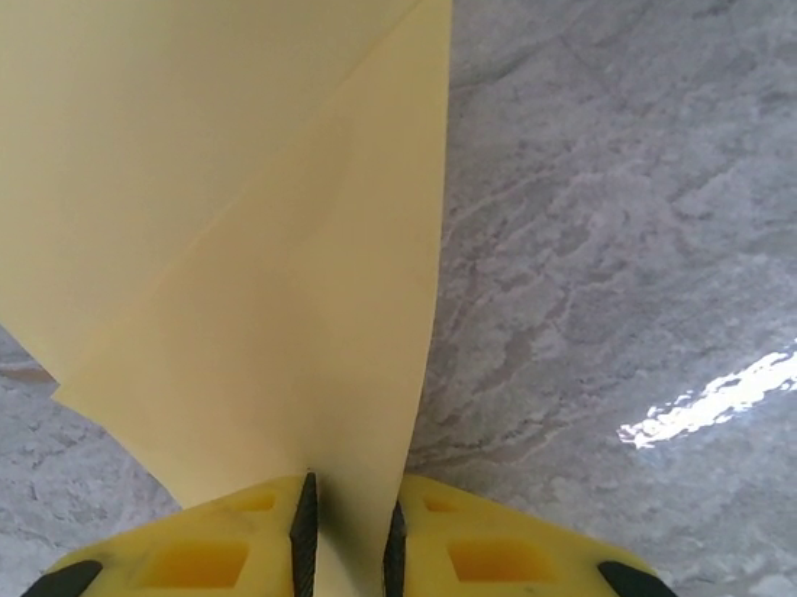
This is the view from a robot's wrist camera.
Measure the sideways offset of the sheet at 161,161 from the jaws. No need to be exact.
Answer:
left 3 centimetres
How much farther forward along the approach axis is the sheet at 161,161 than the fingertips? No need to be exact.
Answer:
around 3 centimetres
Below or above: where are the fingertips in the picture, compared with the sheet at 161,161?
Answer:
below
